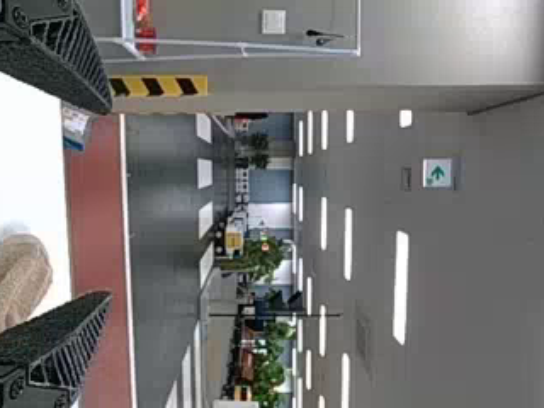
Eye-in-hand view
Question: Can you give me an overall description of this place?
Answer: The photo is turned sideways and shows a large indoor space laid out like a street, with a dark road, white crossing stripes and a reddish strip along the floor. Green plants stand in the background, and rows of bright lights run along the grey ceiling. Two black gripper fingers reach in over a white surface with a brownish, cloth-like item on it.

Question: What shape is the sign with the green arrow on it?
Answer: It is roughly square.

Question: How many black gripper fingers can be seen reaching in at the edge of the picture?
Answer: Two gripper fingers

Question: Estimate the real-world distance between the towel at (14,281) and the surface at (371,126).
Answer: 17.6 feet

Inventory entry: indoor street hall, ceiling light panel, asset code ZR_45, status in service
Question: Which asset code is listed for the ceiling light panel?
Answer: ZR_45

